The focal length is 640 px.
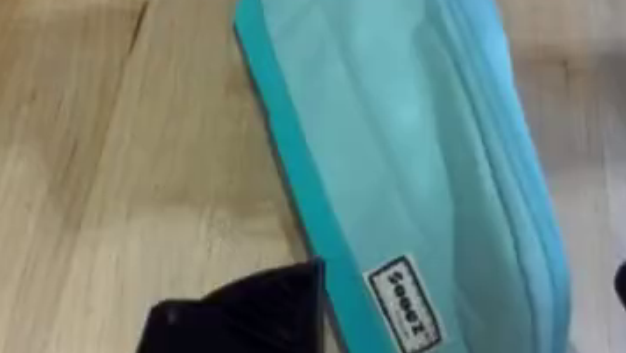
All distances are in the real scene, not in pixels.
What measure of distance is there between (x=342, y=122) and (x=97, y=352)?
12.3cm

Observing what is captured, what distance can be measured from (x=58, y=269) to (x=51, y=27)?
116 millimetres

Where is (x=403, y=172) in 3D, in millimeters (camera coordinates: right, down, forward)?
(29, -1, 204)

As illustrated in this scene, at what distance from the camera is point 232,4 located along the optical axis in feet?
1.041

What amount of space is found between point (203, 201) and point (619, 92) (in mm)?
217

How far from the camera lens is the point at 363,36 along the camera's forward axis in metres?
0.224

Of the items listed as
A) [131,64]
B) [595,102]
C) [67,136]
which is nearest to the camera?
[67,136]

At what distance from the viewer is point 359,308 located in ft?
0.726

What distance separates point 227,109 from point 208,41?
0.038 m

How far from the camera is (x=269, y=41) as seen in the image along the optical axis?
26.3cm

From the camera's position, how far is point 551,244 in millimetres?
176

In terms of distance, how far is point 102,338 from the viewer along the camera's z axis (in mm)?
237

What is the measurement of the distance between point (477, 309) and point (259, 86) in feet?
0.462

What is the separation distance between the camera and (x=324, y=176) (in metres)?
0.230

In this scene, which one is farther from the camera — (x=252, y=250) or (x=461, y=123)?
(x=252, y=250)

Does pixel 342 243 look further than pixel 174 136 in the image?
No

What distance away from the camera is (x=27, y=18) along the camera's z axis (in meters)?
0.298

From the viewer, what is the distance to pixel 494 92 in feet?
0.636

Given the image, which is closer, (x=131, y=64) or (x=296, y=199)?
(x=296, y=199)

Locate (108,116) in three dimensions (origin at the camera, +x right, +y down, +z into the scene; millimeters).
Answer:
(-88, -25, 280)

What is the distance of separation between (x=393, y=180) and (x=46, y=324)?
0.457ft

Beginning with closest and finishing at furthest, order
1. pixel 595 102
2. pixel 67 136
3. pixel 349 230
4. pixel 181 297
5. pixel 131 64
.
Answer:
pixel 349 230, pixel 181 297, pixel 67 136, pixel 131 64, pixel 595 102

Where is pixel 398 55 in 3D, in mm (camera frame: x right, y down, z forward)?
(29, -41, 219)
